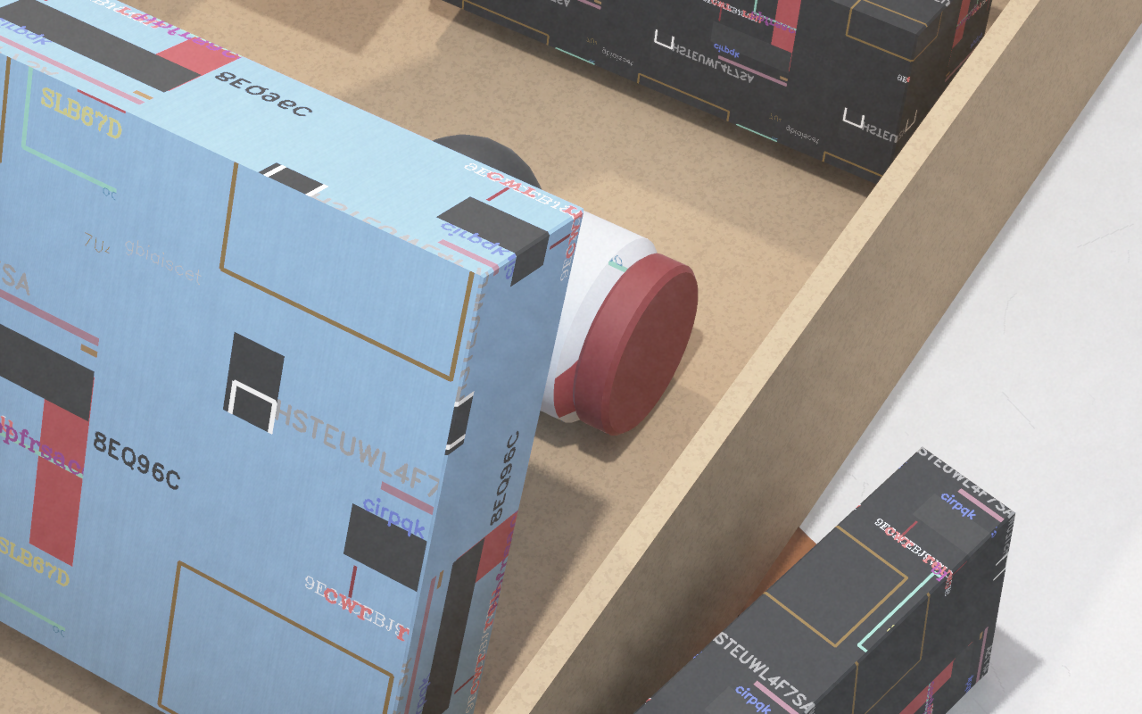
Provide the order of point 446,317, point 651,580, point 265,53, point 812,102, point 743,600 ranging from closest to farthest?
point 446,317 < point 651,580 < point 743,600 < point 812,102 < point 265,53

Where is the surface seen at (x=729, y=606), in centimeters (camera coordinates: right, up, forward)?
(5.5, -8.6, 91.3)

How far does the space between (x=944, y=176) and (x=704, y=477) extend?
16.9cm

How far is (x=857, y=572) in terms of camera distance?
0.822m

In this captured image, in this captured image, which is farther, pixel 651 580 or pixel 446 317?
pixel 651 580

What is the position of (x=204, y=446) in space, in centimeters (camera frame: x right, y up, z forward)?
(-11.4, -2.8, 82.6)

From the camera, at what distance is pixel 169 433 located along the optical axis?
2.727 ft

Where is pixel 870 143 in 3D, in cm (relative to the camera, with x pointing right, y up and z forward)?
(11.5, 8.2, 101.5)

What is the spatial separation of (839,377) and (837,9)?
0.155m

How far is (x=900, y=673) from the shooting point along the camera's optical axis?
83.9 centimetres

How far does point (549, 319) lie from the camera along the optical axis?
80.4cm

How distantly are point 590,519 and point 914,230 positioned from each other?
0.155m

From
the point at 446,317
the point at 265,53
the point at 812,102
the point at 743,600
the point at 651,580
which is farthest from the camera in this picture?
the point at 265,53

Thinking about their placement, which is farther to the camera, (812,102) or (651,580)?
(812,102)

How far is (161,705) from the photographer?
2.886 feet

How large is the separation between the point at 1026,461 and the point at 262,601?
296mm

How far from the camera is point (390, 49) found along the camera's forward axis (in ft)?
3.615

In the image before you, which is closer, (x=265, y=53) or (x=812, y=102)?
(x=812, y=102)

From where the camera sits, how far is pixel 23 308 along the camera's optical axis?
2.766 feet

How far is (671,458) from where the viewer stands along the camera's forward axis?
3.176 feet

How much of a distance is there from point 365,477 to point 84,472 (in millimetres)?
113

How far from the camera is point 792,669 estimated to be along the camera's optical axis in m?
0.801

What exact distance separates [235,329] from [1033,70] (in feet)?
1.109
